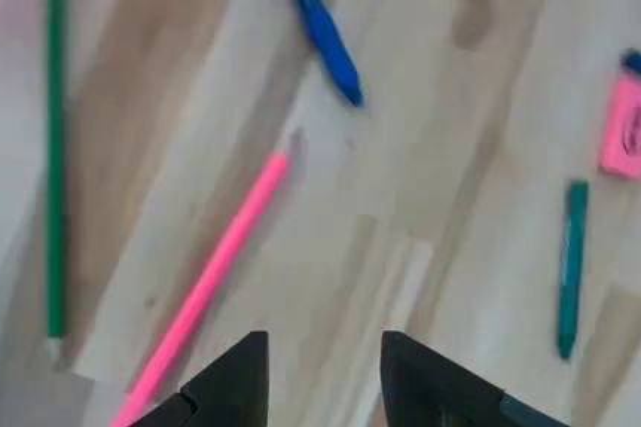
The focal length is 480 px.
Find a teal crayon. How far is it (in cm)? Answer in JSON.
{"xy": [571, 267], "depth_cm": 23.9}
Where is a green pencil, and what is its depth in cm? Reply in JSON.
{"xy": [54, 164], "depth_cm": 20.3}
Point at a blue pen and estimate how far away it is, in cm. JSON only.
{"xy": [329, 48], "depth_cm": 21.6}
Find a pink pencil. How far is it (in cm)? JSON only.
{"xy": [207, 286], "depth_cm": 21.2}
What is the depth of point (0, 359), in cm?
20.3
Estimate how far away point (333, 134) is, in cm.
22.3
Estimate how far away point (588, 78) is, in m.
0.241
